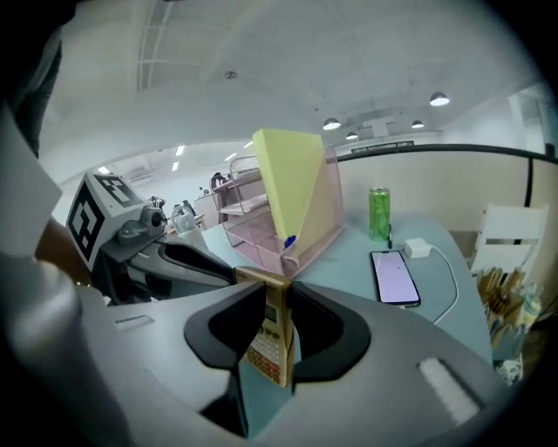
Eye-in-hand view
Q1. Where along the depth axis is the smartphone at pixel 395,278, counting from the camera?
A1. 0.6 ft

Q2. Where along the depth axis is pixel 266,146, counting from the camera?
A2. 0.8 ft

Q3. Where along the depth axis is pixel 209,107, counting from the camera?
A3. 7.3 ft

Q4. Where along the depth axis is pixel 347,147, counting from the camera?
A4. 19.4 ft

